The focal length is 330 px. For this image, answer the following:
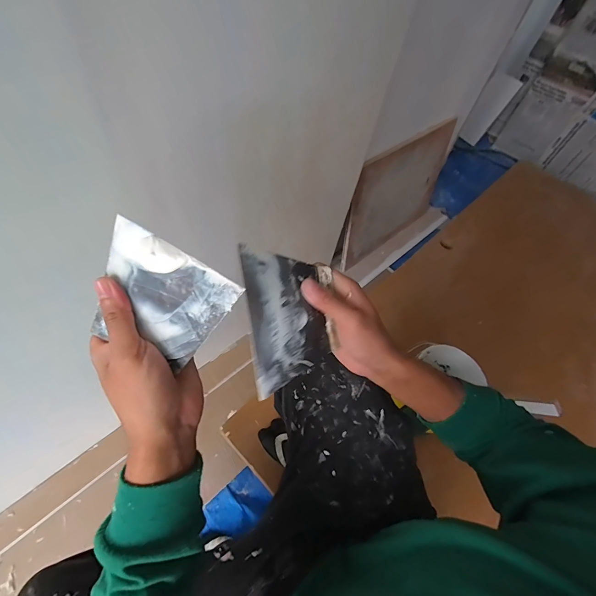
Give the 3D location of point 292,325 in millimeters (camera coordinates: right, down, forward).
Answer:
(-6, 27, 326)

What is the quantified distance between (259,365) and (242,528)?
0.688 m

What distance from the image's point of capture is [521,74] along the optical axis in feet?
5.484

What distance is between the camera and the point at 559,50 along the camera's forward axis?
1528mm

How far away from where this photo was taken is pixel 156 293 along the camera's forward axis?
25.9 cm

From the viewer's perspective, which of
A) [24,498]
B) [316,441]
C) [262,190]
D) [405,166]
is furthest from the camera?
[405,166]

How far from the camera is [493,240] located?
136.6 cm

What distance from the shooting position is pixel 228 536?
0.763 meters

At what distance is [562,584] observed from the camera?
193 millimetres

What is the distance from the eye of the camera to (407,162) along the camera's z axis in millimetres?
1195

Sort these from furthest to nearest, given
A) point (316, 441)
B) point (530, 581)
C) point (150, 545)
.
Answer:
point (316, 441) > point (150, 545) > point (530, 581)

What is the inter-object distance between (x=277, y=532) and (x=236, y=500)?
17.04 inches

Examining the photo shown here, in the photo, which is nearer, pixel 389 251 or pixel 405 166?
pixel 405 166

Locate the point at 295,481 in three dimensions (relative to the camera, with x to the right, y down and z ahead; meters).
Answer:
(-0.003, 0.248, 0.443)

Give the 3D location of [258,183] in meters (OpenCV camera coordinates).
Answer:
(-0.075, -0.218, 0.625)

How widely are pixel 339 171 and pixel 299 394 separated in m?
0.594

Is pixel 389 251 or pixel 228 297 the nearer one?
pixel 228 297

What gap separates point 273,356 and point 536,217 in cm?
161.3

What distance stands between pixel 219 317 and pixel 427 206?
1410 millimetres

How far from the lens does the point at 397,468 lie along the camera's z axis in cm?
45.4

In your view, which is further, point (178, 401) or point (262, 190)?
point (262, 190)

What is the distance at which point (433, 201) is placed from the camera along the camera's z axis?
5.068 feet

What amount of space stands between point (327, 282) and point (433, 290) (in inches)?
40.11
